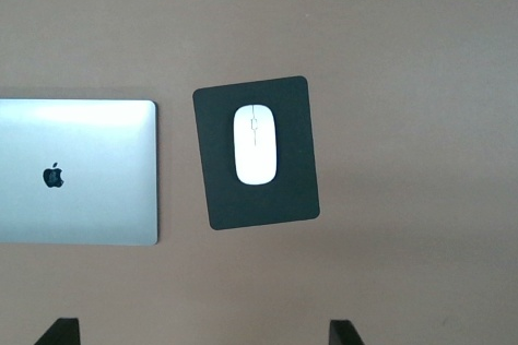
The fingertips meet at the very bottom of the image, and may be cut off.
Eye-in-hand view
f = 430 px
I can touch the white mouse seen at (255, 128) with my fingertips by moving 43 millimetres right, 99 millimetres up and 435 millimetres forward.
